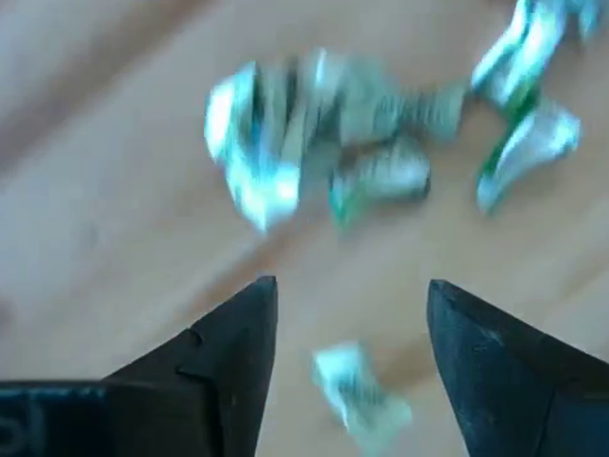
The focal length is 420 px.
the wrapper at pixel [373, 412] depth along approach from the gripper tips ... 3.2 in
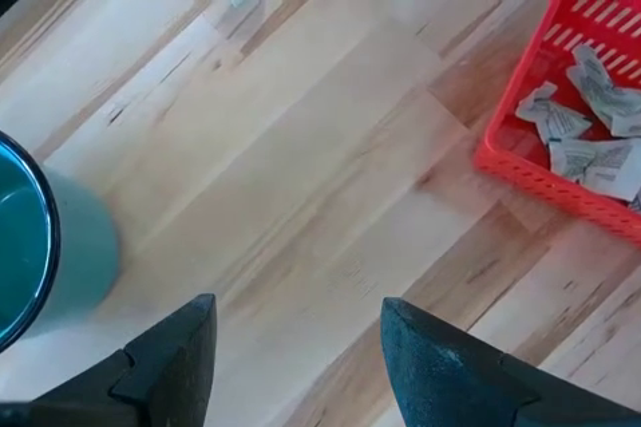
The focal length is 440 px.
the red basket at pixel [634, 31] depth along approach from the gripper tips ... 6.8 in
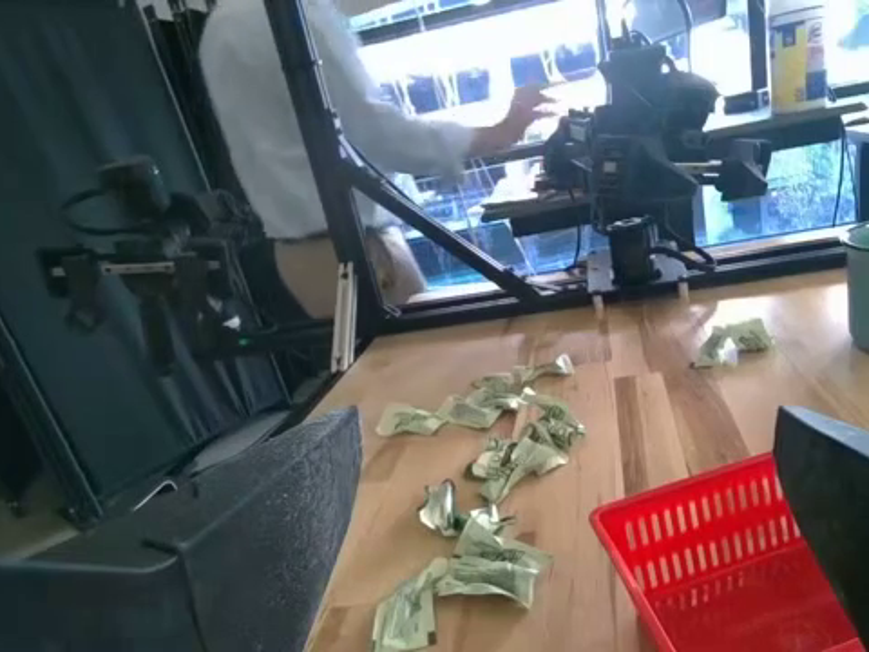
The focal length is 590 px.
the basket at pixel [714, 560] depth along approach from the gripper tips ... 6.0 in
